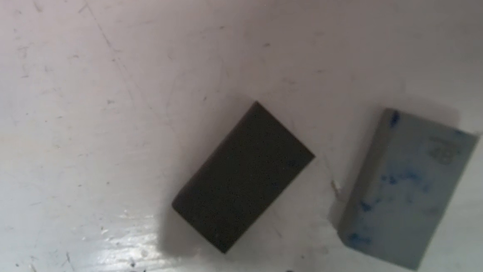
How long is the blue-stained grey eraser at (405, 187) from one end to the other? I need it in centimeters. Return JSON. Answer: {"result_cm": 4.4}
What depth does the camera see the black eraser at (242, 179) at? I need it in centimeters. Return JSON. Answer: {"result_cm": 9.7}
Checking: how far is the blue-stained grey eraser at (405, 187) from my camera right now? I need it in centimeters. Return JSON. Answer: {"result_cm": 8.9}
